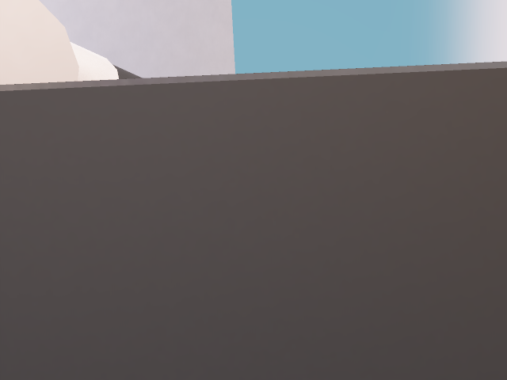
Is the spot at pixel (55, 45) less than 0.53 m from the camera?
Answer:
yes
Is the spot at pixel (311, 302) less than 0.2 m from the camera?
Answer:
no
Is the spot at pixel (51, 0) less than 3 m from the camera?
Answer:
no
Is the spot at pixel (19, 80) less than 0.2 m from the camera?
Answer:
no
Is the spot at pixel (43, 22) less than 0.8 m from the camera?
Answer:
yes
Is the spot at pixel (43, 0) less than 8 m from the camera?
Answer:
yes
